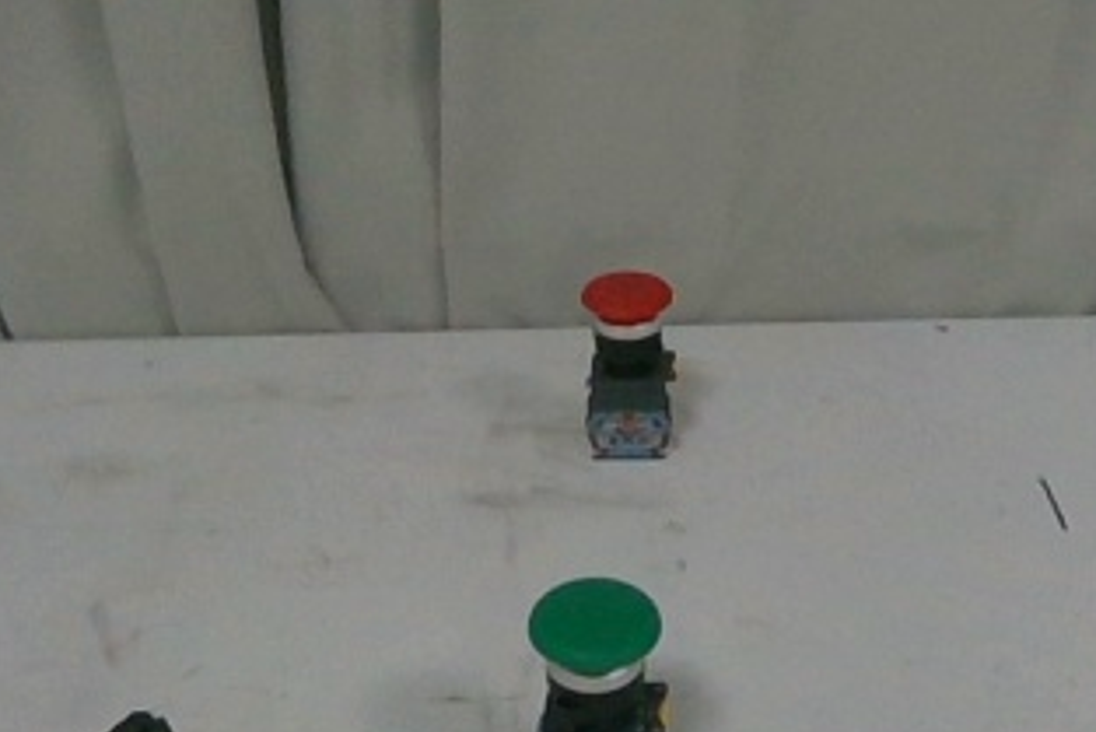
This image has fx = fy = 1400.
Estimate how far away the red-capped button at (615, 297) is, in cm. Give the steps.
Physical size ≈ 3.6 cm
Edges: (583, 297), (670, 297)
Size in pixels = 670 − 583 = 87 px
Depth = focal length × physical size / size in pixels = 1400 × 3.6 / 87 = 57.9 cm
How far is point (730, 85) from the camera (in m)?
0.620
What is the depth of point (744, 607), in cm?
51.9
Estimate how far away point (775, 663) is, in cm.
49.2
